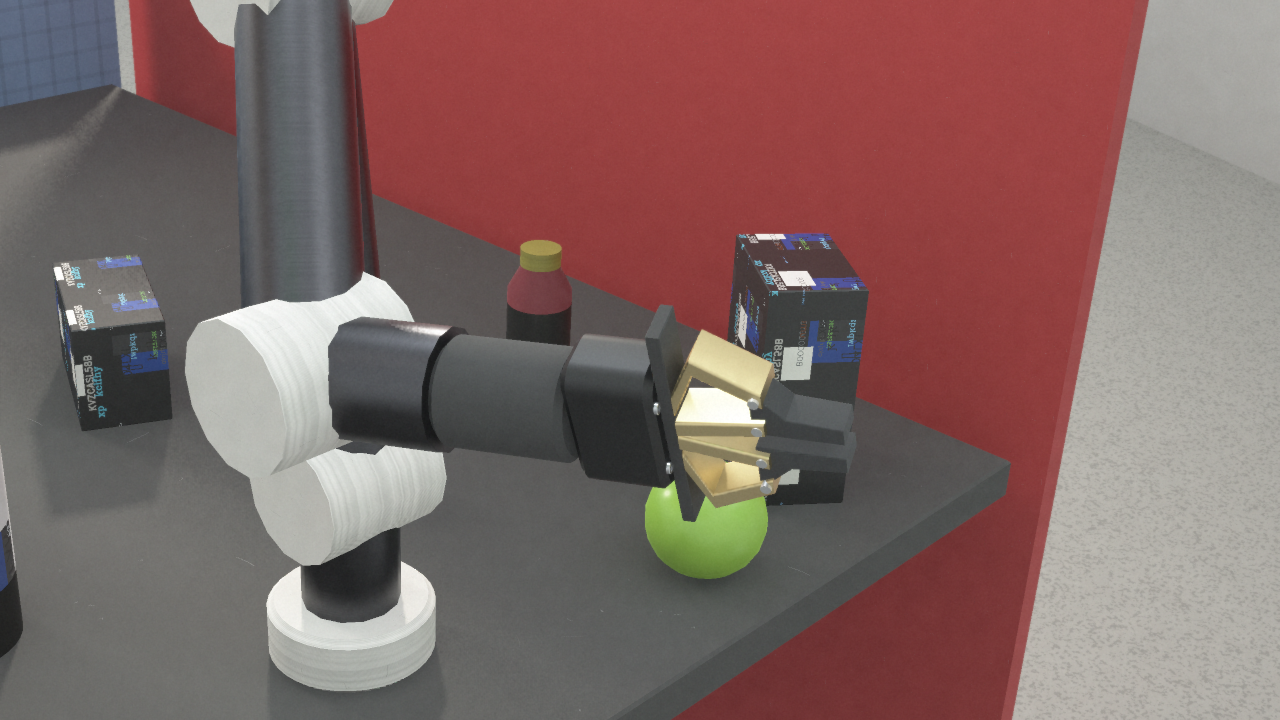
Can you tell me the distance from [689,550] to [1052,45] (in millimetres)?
423

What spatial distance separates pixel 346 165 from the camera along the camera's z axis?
2.456ft

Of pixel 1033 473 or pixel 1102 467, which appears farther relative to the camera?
pixel 1102 467

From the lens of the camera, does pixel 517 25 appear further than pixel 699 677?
Yes

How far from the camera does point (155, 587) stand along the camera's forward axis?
987 millimetres

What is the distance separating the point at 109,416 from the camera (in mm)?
1152

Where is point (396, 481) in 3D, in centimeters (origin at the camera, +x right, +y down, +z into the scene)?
(-12.8, 6.4, 87.7)

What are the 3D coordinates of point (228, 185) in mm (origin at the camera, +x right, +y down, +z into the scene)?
(-392, -166, 1589)

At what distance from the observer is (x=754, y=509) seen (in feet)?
3.29

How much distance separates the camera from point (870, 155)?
1.24 meters

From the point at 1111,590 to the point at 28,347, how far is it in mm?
2000

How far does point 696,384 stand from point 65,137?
79.0cm

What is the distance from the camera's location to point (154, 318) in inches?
44.85

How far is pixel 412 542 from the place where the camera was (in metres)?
1.05

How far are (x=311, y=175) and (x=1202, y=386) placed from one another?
3064 mm

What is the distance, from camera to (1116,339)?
3685 millimetres

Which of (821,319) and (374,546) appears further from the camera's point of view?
(821,319)
